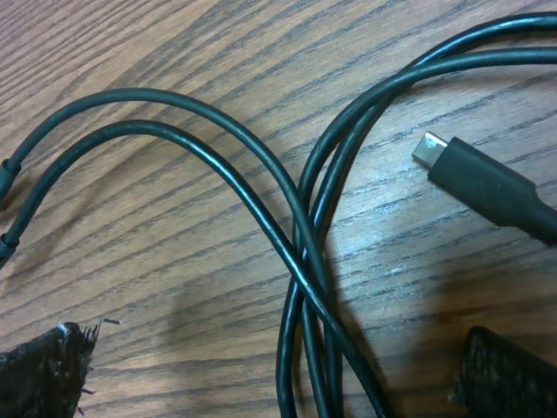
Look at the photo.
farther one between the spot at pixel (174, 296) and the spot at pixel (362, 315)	the spot at pixel (174, 296)
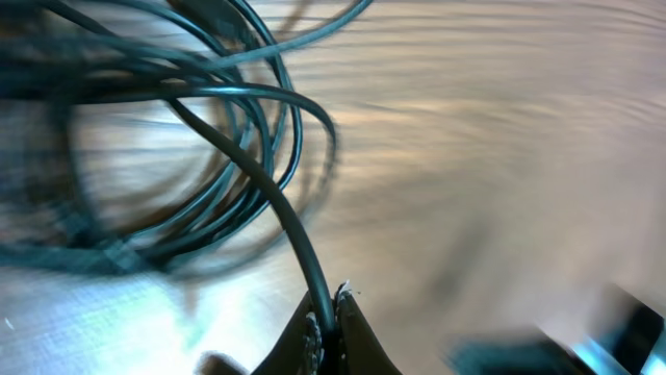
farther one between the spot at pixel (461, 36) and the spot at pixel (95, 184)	the spot at pixel (461, 36)
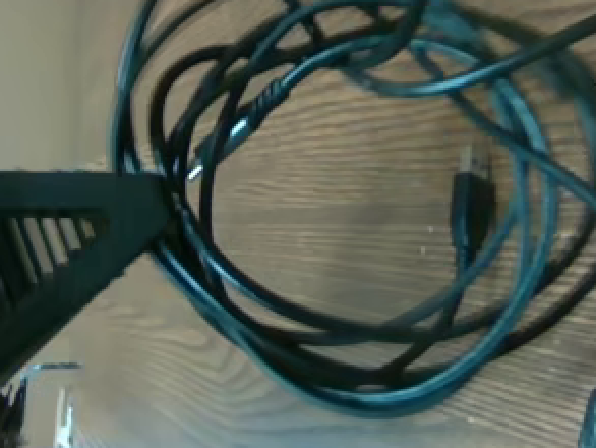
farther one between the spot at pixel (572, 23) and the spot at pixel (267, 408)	the spot at pixel (267, 408)
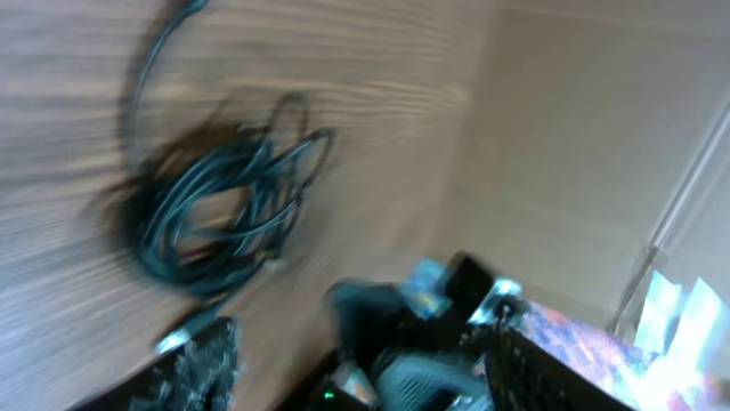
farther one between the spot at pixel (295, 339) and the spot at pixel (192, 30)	the spot at pixel (295, 339)
